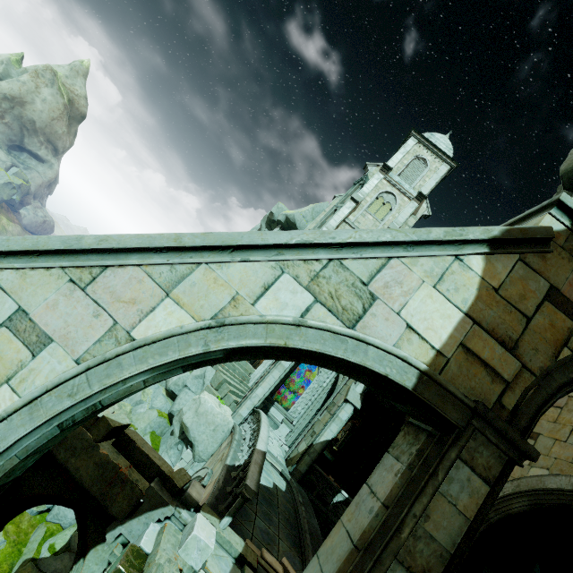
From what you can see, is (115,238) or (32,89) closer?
(115,238)

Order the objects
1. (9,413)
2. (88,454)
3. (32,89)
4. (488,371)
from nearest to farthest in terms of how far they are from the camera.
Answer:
(9,413) < (488,371) < (88,454) < (32,89)

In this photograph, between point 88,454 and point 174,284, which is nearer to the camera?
point 174,284

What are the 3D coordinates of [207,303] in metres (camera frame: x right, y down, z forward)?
(-0.85, 0.18, 3.07)

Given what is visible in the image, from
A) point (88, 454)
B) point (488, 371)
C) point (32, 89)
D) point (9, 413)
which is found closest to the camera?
point (9, 413)

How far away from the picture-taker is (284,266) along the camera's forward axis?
324cm

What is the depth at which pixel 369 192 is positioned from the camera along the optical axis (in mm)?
25953

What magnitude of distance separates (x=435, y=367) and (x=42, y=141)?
67.7 m

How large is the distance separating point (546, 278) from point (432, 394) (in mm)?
2085

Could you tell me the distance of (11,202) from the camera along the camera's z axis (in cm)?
4338

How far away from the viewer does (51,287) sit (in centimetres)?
297

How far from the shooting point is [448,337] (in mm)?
3225

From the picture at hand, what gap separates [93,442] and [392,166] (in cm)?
2981

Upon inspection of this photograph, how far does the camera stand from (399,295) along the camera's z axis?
3.28m

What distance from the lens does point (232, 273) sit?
3.17 meters

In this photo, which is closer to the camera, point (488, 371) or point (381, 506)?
point (381, 506)

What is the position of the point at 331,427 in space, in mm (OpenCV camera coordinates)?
(2455, 7656, 15555)

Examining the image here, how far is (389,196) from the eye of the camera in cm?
2622

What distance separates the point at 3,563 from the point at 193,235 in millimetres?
19341

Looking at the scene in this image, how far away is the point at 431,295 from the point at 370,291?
72 cm

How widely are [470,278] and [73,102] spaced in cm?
6990

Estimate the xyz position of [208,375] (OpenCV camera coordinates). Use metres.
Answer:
(-4.98, 5.66, 18.20)

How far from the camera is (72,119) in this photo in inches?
2062
